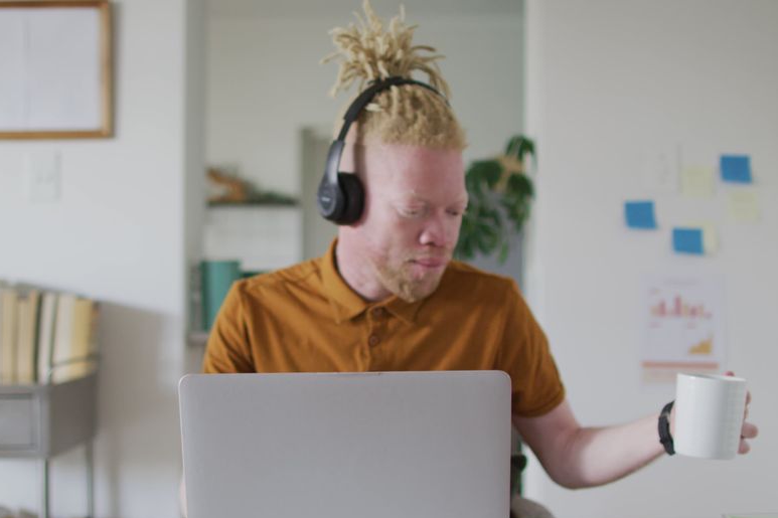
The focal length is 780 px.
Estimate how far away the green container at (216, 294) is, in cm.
248.4
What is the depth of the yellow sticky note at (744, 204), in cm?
240.2
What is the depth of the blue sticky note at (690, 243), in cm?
239.5
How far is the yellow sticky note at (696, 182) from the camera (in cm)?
240.0
